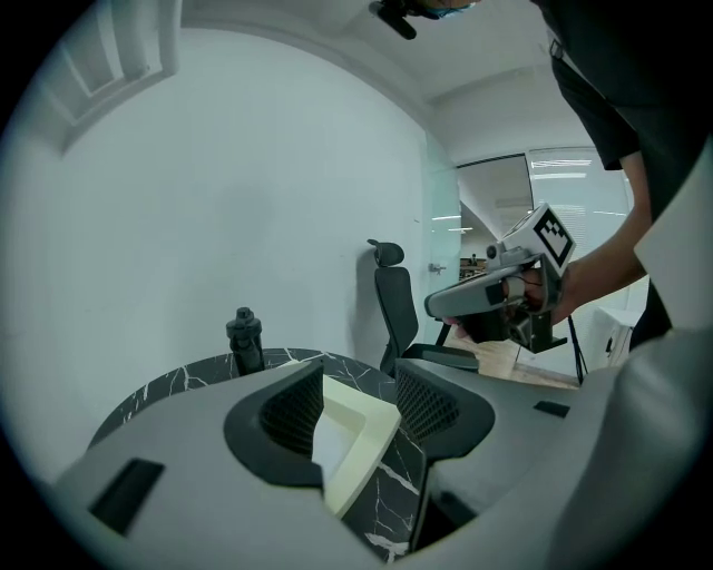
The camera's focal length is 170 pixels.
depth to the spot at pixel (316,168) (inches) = 31.2
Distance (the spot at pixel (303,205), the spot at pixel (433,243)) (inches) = 49.9
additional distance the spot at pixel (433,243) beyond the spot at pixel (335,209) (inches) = 25.4
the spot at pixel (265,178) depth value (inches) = 25.6
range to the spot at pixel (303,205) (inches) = 31.0
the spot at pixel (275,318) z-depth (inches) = 29.9
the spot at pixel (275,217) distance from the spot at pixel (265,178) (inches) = 7.7
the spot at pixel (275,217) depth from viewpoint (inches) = 28.0
